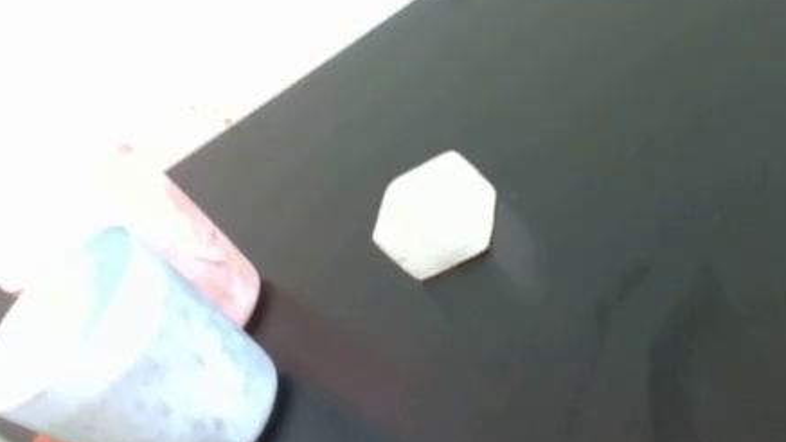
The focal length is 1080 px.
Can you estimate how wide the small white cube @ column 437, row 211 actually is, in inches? Just about 2.0 in.
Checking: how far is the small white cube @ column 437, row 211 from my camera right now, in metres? Maybe 0.392 m.
